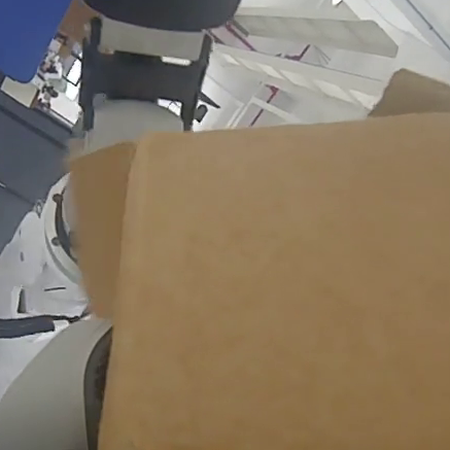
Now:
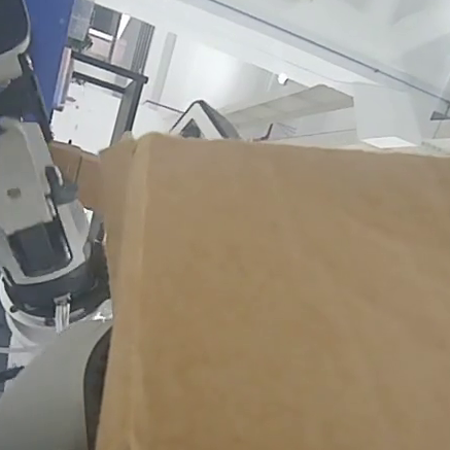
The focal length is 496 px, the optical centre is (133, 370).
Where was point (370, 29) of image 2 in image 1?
out of view
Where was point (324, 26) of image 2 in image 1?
out of view
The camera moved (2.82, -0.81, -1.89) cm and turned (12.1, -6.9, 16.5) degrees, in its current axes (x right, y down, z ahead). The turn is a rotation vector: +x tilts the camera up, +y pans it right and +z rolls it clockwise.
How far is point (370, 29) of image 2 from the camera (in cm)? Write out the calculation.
In image 1: out of view, so can't triangulate
Depth by eye ≈ 492.9 cm
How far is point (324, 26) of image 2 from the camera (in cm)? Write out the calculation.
In image 1: out of view, so can't triangulate
Depth by eye ≈ 492.4 cm
